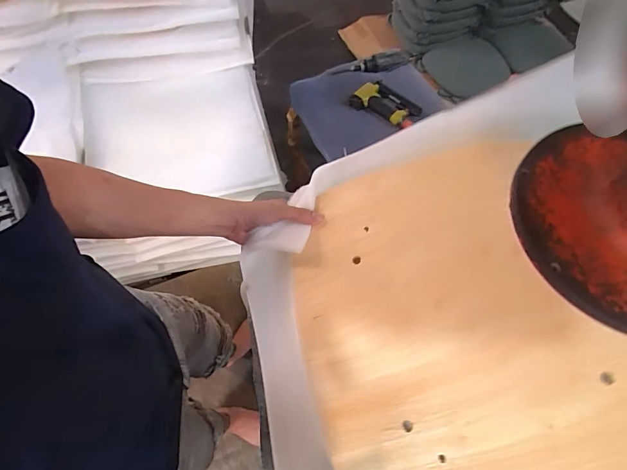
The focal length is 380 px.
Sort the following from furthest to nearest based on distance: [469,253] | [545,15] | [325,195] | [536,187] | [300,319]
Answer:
[545,15]
[325,195]
[300,319]
[469,253]
[536,187]

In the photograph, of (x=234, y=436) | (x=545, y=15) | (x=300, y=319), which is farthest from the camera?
(x=545, y=15)

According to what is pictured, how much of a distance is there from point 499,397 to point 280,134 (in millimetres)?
1828

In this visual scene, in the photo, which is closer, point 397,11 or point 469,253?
point 469,253

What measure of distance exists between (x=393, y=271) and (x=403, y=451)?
0.196 m

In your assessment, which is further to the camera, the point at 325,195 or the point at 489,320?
the point at 325,195

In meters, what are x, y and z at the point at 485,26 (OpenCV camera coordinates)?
(1.009, -1.228, 2.207)

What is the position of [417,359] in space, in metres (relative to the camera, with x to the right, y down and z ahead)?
(0.117, 0.140, 0.423)

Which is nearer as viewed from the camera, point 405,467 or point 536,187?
point 536,187

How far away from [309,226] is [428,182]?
0.549 ft

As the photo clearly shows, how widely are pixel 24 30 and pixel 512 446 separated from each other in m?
1.530

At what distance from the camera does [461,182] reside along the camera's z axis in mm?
470

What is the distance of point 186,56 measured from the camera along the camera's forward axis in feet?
4.066

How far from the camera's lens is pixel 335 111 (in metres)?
1.246

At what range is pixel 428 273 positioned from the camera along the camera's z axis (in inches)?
17.65

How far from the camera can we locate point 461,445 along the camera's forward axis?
0.385 metres

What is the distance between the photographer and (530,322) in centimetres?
39.5

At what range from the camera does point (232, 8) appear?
114.0cm

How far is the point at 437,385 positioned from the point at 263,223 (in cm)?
29.5

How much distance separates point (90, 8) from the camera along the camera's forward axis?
1.135 metres

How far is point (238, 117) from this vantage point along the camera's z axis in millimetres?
1238

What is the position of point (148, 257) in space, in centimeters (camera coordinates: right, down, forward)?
(-61.2, 8.2, 139.7)

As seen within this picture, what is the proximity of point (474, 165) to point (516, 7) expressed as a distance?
2197mm
